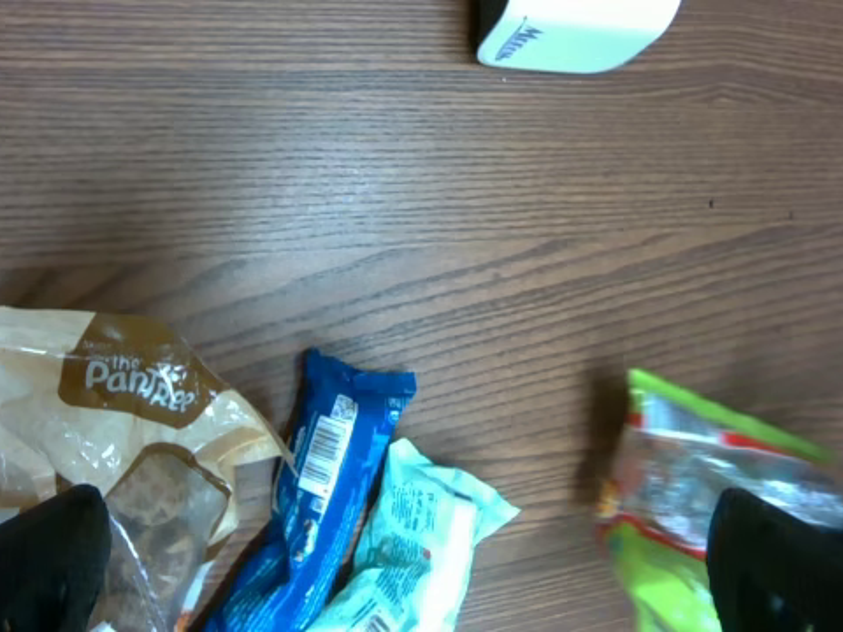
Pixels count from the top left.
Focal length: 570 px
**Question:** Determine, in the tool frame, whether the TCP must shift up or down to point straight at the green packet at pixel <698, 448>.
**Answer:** Down.

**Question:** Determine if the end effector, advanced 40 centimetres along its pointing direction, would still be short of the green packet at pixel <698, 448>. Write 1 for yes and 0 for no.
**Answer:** 0

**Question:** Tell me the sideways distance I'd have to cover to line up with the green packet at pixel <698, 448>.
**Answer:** 16.5 centimetres right.

